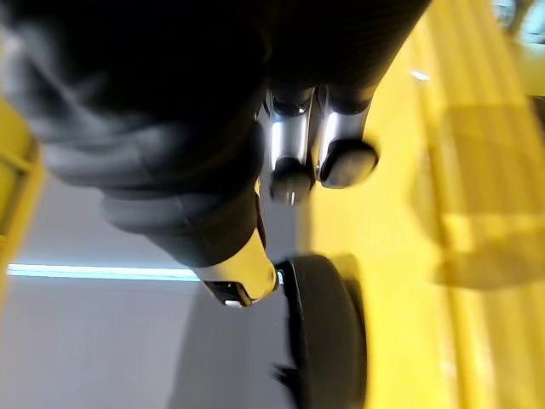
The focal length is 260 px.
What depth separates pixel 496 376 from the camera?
126mm

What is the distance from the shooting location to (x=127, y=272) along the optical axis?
80.7 centimetres

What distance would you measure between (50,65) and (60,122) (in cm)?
1.3

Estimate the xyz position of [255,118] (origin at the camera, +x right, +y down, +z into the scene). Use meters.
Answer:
(-0.003, -0.024, 0.063)

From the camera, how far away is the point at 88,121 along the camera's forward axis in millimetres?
53

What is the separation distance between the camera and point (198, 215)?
0.069 meters

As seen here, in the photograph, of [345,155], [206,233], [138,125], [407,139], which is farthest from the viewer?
[407,139]

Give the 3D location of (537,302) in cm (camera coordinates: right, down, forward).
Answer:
(14.7, 4.7, 13.7)

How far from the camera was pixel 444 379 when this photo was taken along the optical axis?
0.135m

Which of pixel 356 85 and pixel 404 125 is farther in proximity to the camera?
pixel 404 125

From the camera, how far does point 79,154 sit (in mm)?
59

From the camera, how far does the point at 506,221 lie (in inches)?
5.88

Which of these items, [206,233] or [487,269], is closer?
[206,233]

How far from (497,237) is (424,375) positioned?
91 millimetres

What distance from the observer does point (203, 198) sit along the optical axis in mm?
66

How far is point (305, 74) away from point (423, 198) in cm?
11.8

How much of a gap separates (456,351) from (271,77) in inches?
6.36

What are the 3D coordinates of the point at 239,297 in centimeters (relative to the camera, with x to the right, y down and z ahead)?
(-1.3, 3.9, 12.1)

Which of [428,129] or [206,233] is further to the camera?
[428,129]

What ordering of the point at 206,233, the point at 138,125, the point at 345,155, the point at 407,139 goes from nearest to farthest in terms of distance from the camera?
the point at 138,125 → the point at 206,233 → the point at 345,155 → the point at 407,139

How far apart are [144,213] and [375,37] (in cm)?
8.5

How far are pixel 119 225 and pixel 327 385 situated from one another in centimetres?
22.9

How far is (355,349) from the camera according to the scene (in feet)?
0.768
